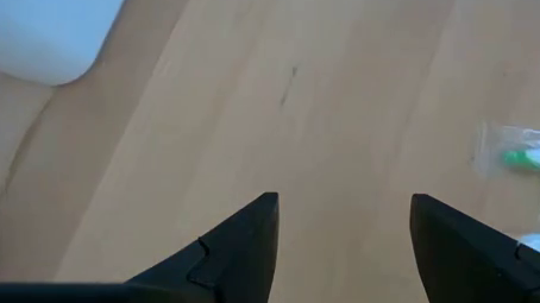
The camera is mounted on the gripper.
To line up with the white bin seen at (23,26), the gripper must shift left.
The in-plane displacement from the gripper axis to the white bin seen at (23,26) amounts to 0.130 m left and 0.047 m up.
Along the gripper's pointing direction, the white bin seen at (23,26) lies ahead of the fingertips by 0.071 m.
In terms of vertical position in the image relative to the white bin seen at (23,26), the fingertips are further down.
